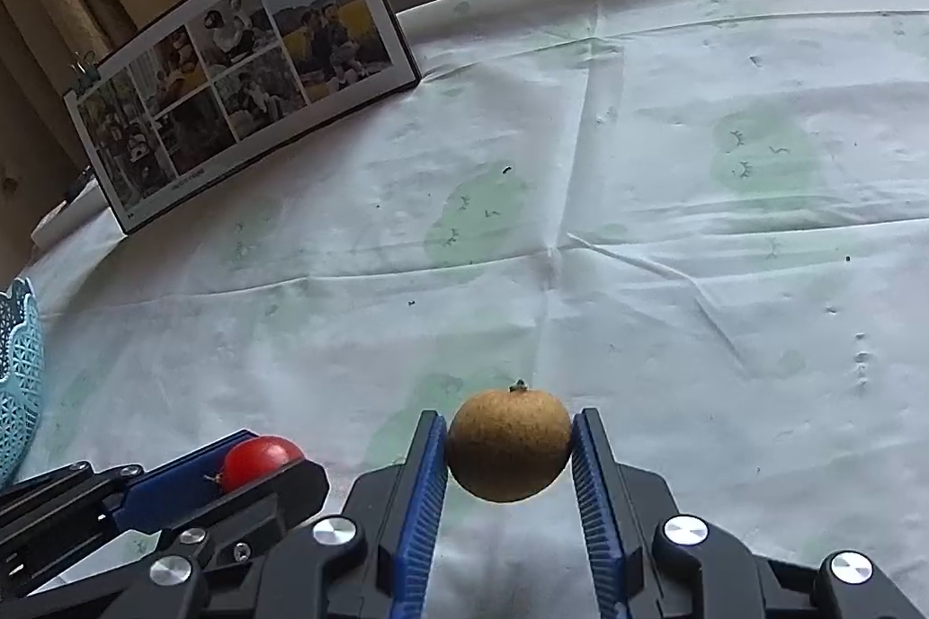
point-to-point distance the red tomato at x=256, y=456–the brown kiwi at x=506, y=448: 0.084 m.
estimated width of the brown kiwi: 0.026 m.
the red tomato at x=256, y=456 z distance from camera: 0.147 m.
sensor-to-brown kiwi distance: 0.111 m.
